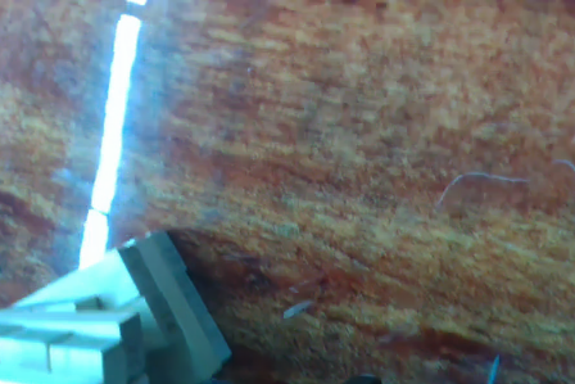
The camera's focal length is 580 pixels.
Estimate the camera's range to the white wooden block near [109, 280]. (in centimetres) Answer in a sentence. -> I'd estimate 26.1 cm.
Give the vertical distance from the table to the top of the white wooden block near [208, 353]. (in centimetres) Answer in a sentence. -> It reaches 2.9 cm.
